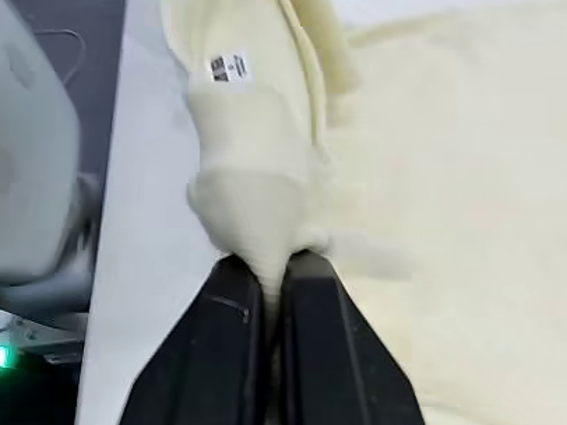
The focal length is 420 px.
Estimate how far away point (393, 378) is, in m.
0.061
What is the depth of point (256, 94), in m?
0.122
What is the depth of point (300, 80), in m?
0.143
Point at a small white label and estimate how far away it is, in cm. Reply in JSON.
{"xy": [226, 66], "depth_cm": 13.0}
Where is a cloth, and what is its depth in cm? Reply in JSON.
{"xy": [521, 274], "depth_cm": 22.6}
